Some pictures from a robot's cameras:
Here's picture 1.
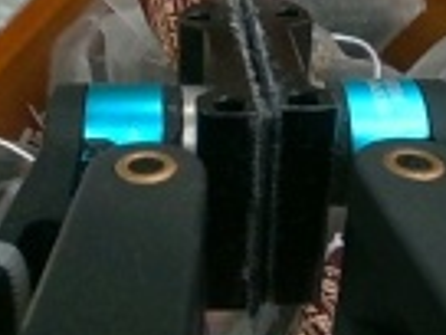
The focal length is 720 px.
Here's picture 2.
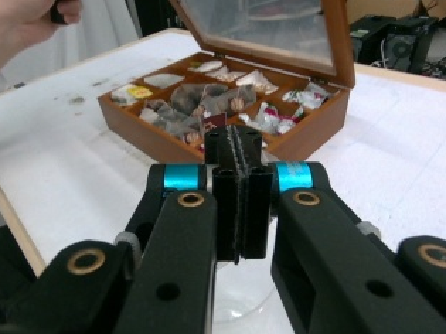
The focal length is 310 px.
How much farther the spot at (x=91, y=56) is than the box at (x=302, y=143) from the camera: 142.9 centimeters.
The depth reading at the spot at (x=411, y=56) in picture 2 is 159.5 centimeters.
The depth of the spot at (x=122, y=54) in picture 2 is 68.8 centimeters.
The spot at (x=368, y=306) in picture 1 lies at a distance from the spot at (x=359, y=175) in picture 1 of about 1.5 centimeters.
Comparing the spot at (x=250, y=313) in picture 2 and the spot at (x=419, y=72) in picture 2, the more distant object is the spot at (x=419, y=72) in picture 2.
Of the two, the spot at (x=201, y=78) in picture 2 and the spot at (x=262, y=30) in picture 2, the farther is the spot at (x=201, y=78) in picture 2.
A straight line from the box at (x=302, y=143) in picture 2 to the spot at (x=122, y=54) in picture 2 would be 53.0 centimeters long.
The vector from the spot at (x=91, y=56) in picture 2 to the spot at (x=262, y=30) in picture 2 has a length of 168.9 centimeters.
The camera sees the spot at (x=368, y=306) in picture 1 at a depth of 8.0 centimeters.
